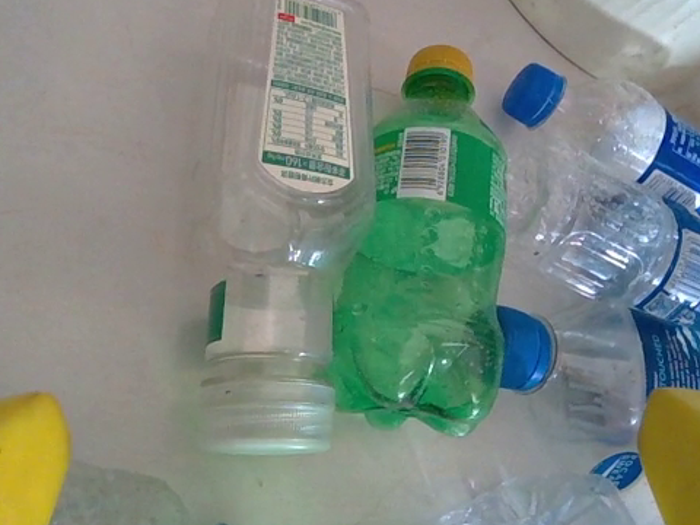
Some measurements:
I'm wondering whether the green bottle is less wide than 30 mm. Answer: no
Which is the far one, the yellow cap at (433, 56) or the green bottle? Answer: the yellow cap
